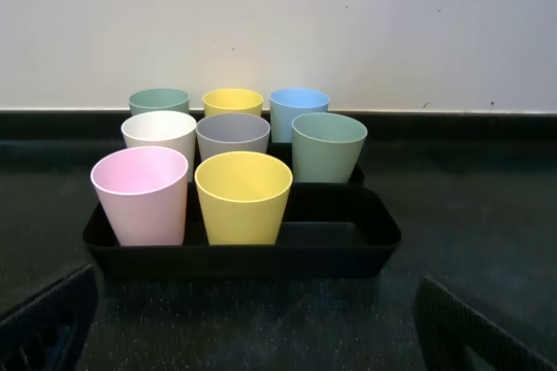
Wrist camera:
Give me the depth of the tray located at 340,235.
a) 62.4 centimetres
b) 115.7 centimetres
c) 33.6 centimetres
c)
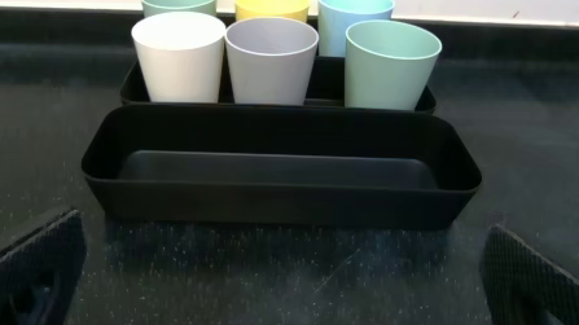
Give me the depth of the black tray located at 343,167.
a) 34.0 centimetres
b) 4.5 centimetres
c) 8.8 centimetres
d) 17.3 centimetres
a)
